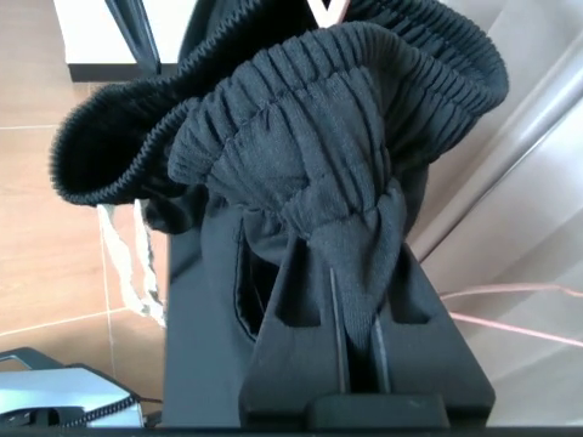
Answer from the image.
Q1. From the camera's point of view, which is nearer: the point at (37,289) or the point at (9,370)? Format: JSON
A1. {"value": "point at (9,370)"}

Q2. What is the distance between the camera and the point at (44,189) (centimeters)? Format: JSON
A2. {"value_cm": 139.6}

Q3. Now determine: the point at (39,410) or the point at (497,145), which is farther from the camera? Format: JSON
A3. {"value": "point at (39,410)"}

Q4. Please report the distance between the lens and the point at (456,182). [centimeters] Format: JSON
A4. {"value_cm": 83.1}

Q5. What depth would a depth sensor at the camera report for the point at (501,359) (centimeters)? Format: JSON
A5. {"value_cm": 83.1}

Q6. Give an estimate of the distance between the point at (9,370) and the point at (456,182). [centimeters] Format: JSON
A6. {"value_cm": 107.6}

